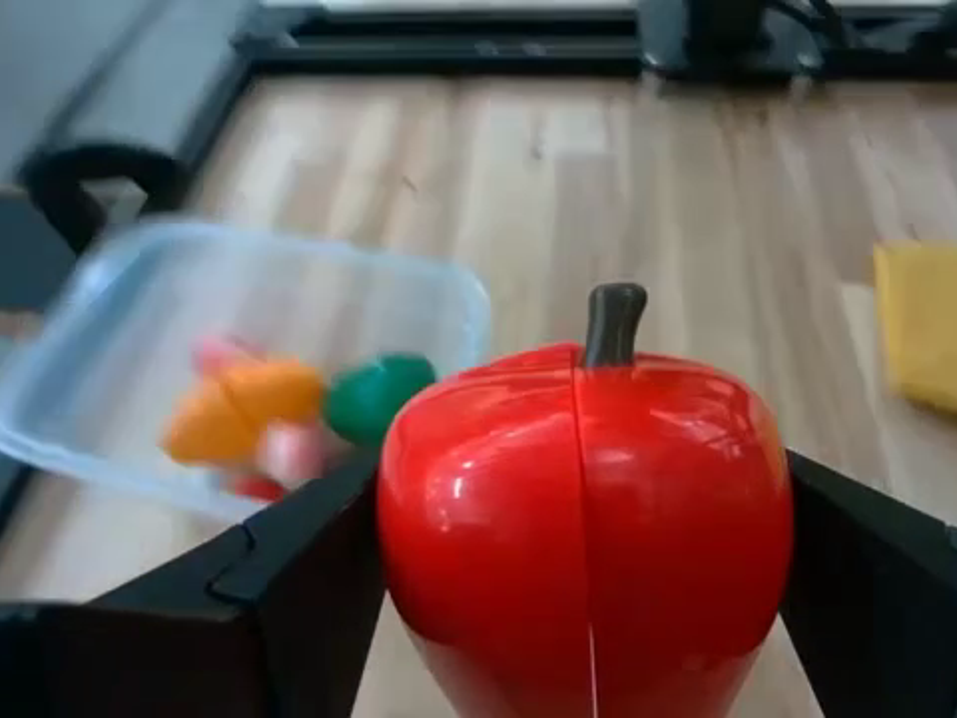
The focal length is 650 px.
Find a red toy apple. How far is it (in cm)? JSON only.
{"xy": [587, 501], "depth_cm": 6.9}
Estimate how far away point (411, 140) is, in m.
0.456
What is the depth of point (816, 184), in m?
0.415
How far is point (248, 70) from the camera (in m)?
0.502
